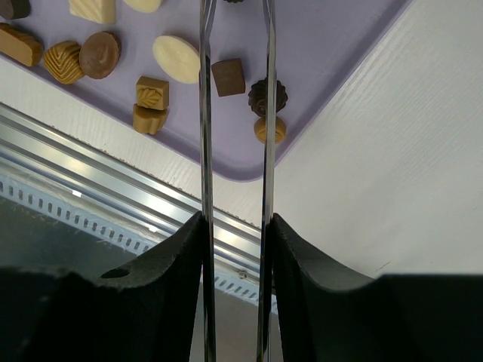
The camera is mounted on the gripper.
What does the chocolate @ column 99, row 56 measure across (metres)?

Approx. 0.027 metres.

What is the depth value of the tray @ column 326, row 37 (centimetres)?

Approx. 19.8 centimetres.

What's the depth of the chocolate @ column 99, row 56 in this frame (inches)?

Approx. 8.2 inches.

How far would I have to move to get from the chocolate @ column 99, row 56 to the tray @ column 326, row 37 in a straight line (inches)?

Approx. 6.3 inches.

